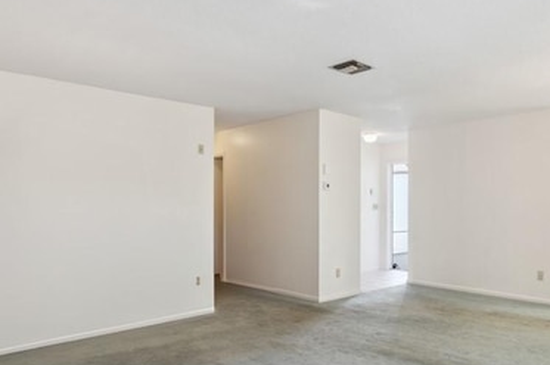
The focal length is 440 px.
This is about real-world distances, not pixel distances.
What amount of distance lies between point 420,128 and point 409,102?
1.90 m

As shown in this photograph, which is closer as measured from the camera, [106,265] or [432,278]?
[106,265]

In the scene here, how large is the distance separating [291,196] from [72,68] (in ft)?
9.64

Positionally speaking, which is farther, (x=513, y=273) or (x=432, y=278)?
(x=432, y=278)

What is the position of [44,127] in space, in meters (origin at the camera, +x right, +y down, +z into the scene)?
(-2.09, -0.50, 4.42)

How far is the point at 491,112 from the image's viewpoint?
5519 mm

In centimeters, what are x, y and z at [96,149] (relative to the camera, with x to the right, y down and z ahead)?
(-175, -32, 470)

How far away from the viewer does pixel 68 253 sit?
4.49 metres

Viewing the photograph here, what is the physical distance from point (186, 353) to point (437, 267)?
418cm

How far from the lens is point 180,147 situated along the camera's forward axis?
5314 millimetres

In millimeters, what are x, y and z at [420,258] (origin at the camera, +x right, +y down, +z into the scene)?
(2326, 1206, 6727)

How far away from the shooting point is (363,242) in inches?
325

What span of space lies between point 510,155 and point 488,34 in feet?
10.6

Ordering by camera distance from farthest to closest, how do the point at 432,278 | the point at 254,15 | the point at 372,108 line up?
the point at 432,278 > the point at 372,108 > the point at 254,15

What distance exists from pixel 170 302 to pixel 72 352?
4.09ft

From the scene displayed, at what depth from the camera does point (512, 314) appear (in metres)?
4.69

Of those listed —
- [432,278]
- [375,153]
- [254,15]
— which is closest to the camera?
[254,15]

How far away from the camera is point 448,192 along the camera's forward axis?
6.38m

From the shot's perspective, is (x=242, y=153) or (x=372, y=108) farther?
(x=242, y=153)

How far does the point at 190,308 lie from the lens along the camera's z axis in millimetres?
5266

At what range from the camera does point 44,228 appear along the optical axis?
4.37 meters

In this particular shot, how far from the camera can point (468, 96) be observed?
470 centimetres

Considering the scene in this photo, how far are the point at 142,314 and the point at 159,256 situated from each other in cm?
63
